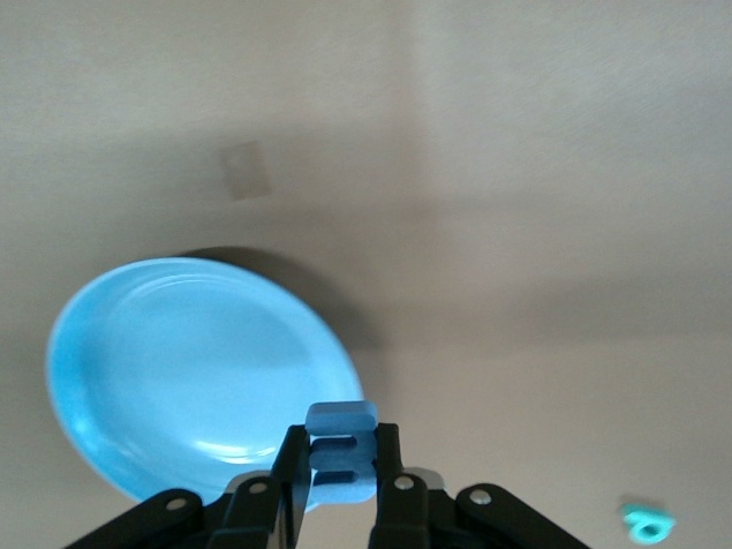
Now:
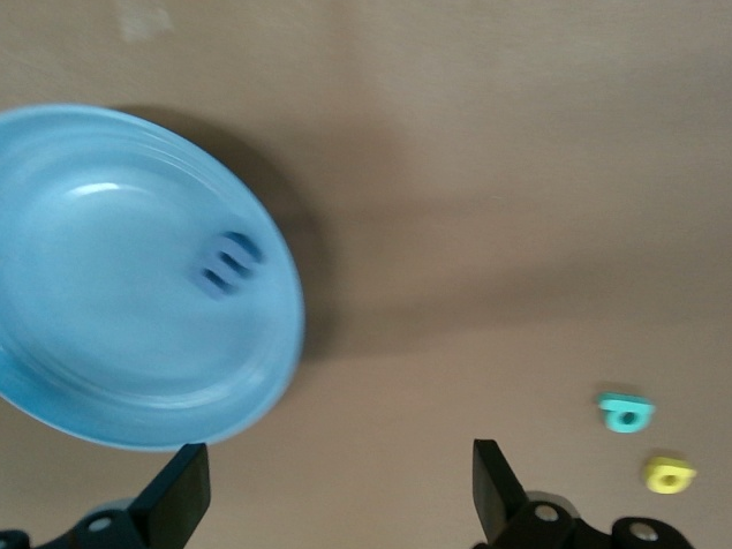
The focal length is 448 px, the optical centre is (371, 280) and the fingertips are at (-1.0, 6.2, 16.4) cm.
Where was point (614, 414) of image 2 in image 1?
[638, 526]
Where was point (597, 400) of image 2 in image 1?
[623, 512]
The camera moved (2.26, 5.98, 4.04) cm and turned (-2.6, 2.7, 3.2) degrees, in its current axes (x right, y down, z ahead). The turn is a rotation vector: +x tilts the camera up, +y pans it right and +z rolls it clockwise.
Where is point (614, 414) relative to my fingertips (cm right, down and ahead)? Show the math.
In image 1: (638, 526)
Lens distortion: small
Corrected for the turn = (638, 526) rotated by (2.6, -2.7, -3.2) degrees = (617, 480)
Disparity in y = 480 - 414 = 66 px
Pixels from centre = 480 - 280 = 200 px
Depth = (focal length * move down - pixels from centre * move ahead) / disparity = (448 * 5.98 - 200 * 4.04) / 66 = (2679.04 - 808) / 66 = 1871.04 / 66 = 28.3 cm
Right of the camera ~ 15.5 cm
Down from the camera ~ 8.6 cm
From the fingertips = (right, down, depth) - fingertips = (15.5, 8.6, 28.3) - (-1.0, 6.2, 16.4) = (16.5, 2.4, 11.9) cm
Between the fingers? no
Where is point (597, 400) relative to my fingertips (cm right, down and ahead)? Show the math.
In image 1: (623, 512)
Lens distortion: small
Corrected for the turn = (623, 512) rotated by (2.6, -2.7, -3.2) degrees = (602, 468)
Disparity in y = 468 - 400 = 68 px
Pixels from centre = 468 - 280 = 188 px
Depth = (focal length * move down - pixels from centre * move ahead) / disparity = (448 * 5.98 - 188 * 4.04) / 68 = (2679.04 - 759.52) / 68 = 1919.52 / 68 = 28.2 cm
Right of the camera ~ 14.4 cm
Down from the camera ~ 7.6 cm
From the fingertips = (right, down, depth) - fingertips = (14.4, 7.6, 28.2) - (-1.0, 6.2, 16.4) = (15.4, 1.4, 11.8) cm
Between the fingers? no
